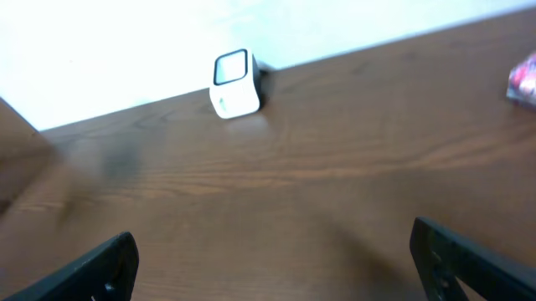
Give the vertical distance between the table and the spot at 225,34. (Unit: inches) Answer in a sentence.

The spot at 225,34 is 4.4 inches above the table.

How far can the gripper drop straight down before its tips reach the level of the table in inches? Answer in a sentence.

The tool tip's height over the table is 6.9 inches.

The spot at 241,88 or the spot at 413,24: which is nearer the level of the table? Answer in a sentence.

Of the spot at 241,88 and the spot at 413,24, the spot at 413,24 is lower.

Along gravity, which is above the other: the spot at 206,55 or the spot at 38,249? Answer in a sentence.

The one that's higher is the spot at 206,55.

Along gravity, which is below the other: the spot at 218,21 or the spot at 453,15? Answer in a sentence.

Of the spot at 218,21 and the spot at 453,15, the spot at 453,15 is lower.

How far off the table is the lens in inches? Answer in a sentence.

The lens's height over the table is 10.2 inches.

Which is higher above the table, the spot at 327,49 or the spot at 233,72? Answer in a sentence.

The one that's higher is the spot at 233,72.

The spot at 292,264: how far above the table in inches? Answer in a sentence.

Measured up from the table, the spot at 292,264 is at 0.0 inches.

